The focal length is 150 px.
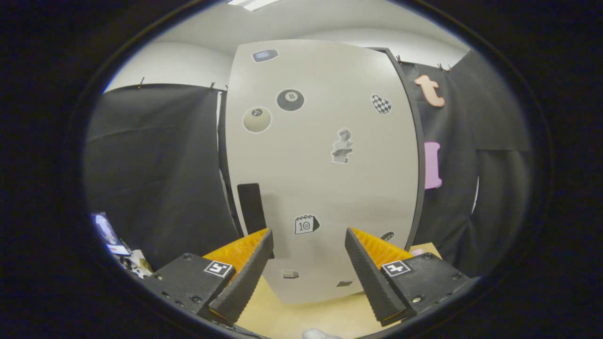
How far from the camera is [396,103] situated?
245mm

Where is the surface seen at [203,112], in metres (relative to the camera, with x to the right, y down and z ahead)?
(-0.760, -0.506, 0.851)

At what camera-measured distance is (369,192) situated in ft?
0.87

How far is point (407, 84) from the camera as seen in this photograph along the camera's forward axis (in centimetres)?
23.2

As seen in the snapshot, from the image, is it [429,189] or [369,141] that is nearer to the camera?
[369,141]

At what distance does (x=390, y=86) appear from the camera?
0.788ft

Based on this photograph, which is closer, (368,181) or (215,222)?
(368,181)

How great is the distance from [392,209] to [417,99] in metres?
0.81

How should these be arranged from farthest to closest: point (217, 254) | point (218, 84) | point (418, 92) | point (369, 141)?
point (218, 84), point (418, 92), point (369, 141), point (217, 254)

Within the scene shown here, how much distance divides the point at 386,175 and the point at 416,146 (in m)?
0.11

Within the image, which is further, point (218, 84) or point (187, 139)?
point (218, 84)

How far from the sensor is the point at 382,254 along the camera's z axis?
9.0 centimetres

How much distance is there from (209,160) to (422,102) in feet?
4.72

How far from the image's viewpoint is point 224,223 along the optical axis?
2.996 feet

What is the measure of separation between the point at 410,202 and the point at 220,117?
4.139ft

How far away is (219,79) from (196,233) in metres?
1.44

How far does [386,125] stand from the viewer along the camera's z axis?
251 mm

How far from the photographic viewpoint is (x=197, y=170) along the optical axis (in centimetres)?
82.0

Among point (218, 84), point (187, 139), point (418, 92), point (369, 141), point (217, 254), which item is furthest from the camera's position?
point (218, 84)

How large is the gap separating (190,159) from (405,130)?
1107 millimetres

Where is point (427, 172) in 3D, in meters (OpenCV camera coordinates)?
(0.668, 0.006, 0.638)

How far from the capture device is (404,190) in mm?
269

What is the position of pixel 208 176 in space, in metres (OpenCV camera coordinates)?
(-0.664, 0.041, 0.886)
